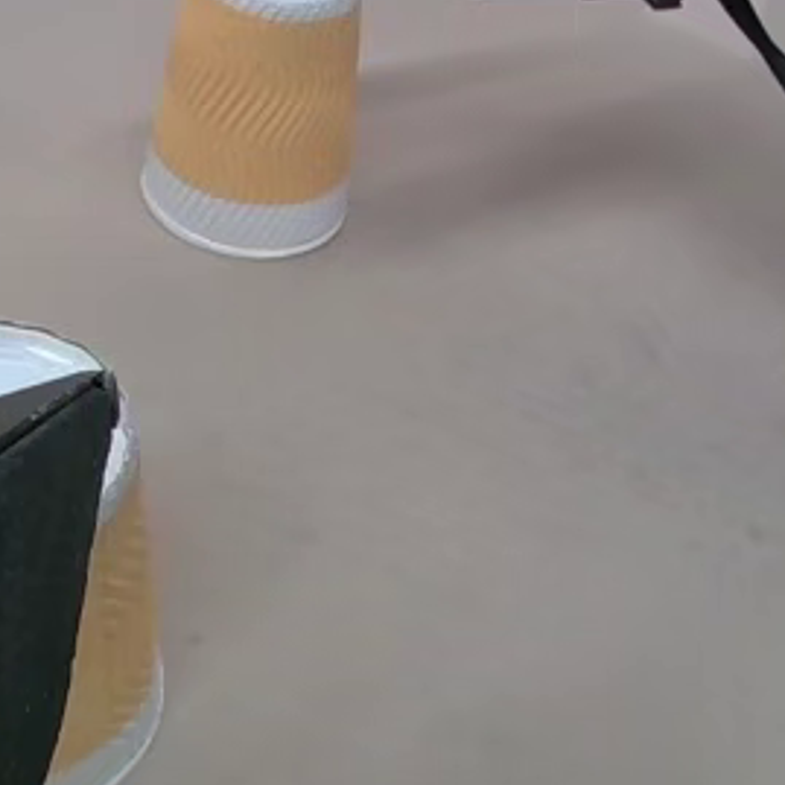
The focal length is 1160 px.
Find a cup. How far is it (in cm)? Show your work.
Location: (258, 112)
Edges: (165, 84), (354, 104)
Apparent size = √((354 − 165)² + (104 − 84)²) = 190 px
Physical size ≈ 6.0 cm
Distance from the camera = focal length × physical size / apparent size = 1160 × 6.0 / 190 = 36.6 cm
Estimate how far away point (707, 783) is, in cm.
26.0
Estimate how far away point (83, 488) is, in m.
0.095
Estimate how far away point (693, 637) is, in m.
0.290
